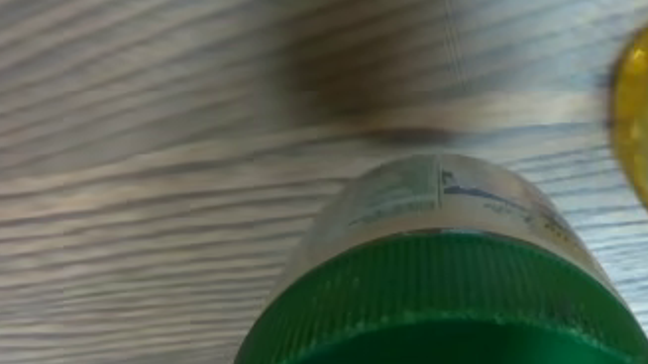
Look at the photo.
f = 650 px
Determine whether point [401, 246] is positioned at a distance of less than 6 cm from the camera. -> Nope.
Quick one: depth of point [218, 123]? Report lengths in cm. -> 20.9 cm.
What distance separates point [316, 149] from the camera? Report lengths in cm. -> 20.6 cm.
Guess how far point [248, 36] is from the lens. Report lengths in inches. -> 7.8 in.
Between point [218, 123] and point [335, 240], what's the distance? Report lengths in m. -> 0.123 m.
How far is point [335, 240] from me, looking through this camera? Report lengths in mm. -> 93 mm.
